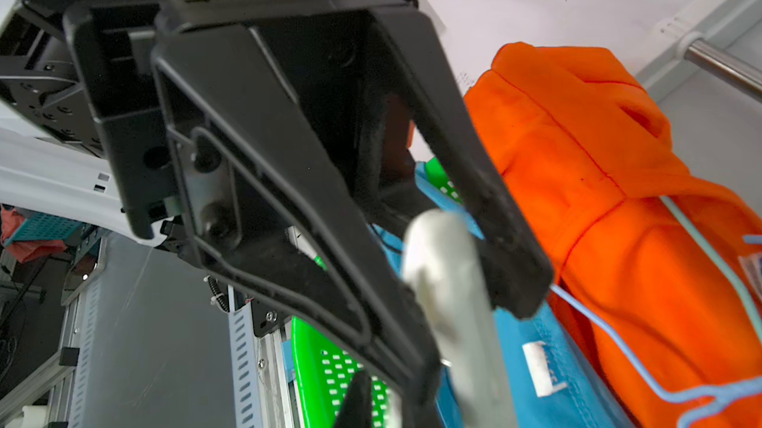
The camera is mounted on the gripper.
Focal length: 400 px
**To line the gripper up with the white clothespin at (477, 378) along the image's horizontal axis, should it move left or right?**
Right

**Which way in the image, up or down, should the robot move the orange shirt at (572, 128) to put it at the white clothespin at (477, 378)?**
Down

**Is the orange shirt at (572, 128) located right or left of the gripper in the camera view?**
Right

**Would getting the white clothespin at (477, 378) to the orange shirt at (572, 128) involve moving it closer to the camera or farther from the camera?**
Farther

